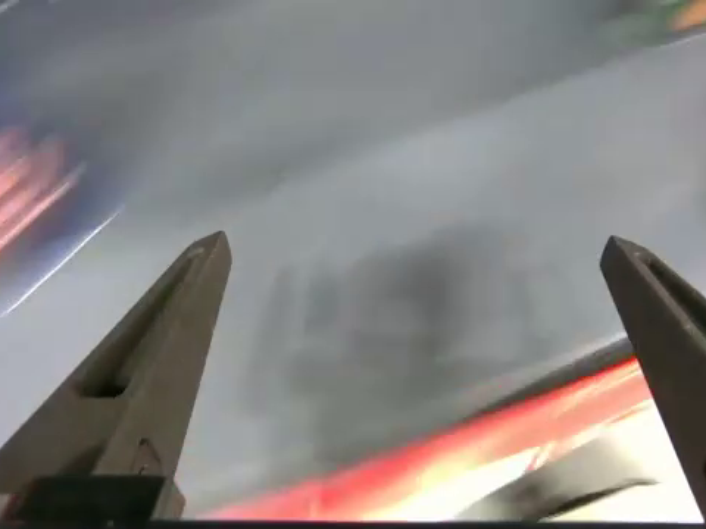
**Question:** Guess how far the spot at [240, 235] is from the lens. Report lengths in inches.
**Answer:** 9.3 inches

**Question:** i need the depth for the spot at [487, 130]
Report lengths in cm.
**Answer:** 24.2 centimeters

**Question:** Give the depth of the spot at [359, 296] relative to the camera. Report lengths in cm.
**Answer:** 21.3 centimeters

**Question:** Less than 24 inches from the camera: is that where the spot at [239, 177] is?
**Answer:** Yes

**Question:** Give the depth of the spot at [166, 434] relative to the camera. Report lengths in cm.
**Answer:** 8.9 centimeters

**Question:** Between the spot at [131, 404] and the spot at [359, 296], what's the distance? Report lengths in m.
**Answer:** 0.142 meters

